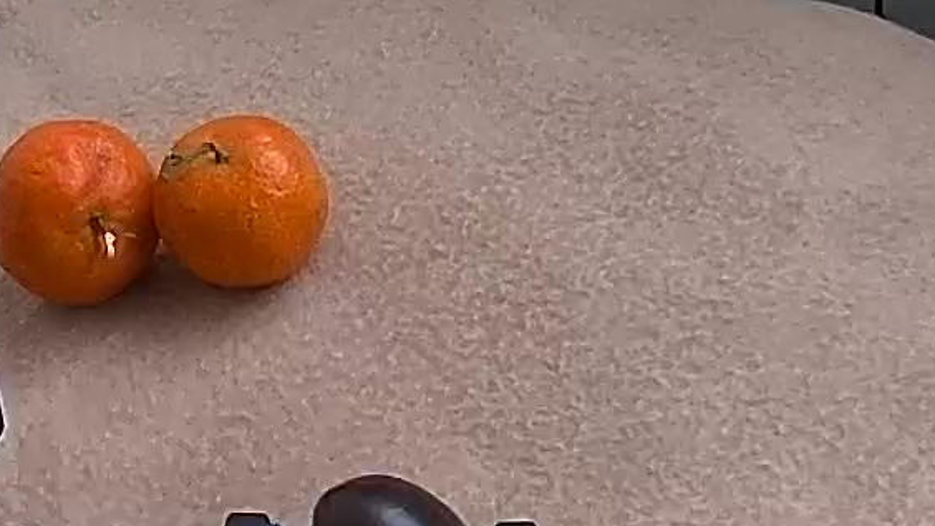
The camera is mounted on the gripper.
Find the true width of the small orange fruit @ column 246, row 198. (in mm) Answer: 36mm.
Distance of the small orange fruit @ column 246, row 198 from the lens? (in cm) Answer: 20.6cm.
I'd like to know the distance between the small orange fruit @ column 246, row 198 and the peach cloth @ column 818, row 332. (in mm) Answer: 118mm.
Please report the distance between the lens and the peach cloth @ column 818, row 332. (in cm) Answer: 18.8cm.
